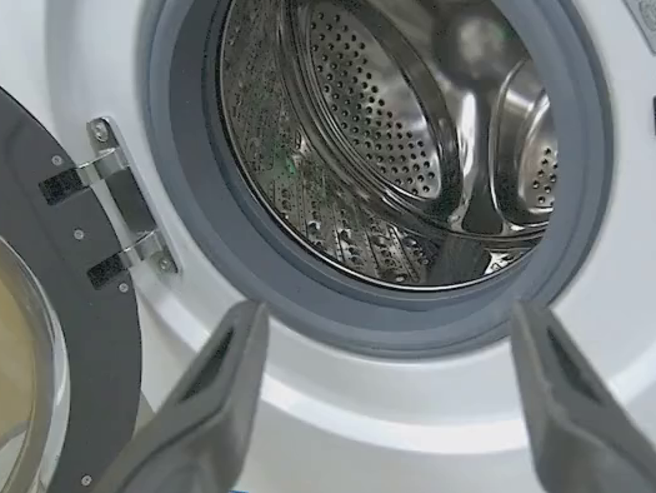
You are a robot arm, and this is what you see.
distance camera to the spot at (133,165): 51cm.
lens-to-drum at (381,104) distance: 76cm.
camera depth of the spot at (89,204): 49cm.
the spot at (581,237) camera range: 36cm.
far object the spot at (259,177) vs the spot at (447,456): The spot at (259,177).
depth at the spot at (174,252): 54cm.
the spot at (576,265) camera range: 38cm.
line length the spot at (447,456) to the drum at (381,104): 44cm.
